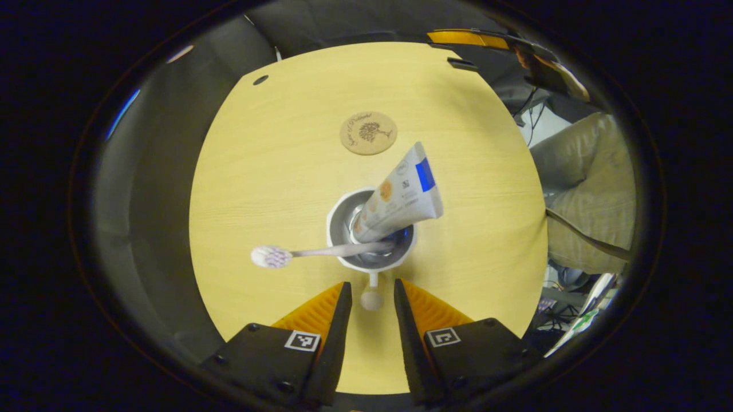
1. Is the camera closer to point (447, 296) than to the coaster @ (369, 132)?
Yes
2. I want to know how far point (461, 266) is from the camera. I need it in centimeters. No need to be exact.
Approximately 22 cm
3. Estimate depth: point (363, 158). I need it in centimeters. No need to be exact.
Approximately 26 cm
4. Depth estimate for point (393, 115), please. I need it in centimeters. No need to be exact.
Approximately 26 cm
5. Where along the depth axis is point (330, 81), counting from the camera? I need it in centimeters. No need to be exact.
Approximately 29 cm
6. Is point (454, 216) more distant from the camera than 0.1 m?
Yes
